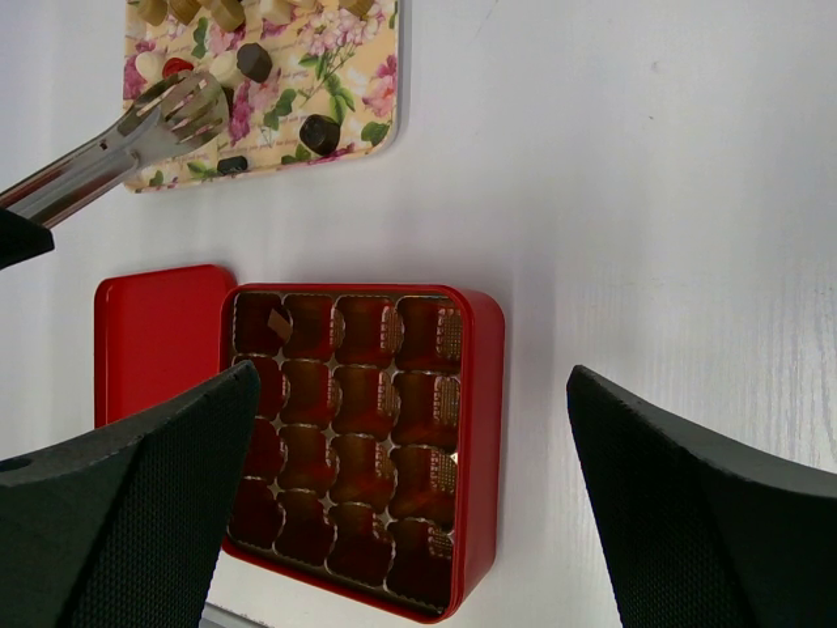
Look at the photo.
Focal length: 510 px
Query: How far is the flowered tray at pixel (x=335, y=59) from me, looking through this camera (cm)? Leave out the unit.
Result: 37.6
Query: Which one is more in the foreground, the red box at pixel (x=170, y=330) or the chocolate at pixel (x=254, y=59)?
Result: chocolate
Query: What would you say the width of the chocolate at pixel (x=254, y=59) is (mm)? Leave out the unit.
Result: 29
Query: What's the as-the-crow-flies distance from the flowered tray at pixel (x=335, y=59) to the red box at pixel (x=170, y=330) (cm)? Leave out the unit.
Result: 27.3
